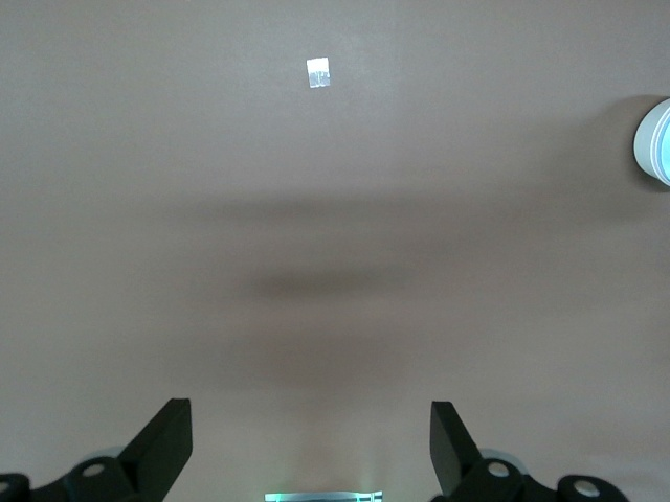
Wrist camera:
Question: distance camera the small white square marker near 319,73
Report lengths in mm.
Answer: about 471 millimetres

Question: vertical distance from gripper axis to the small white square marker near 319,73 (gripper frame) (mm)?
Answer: 246 millimetres up

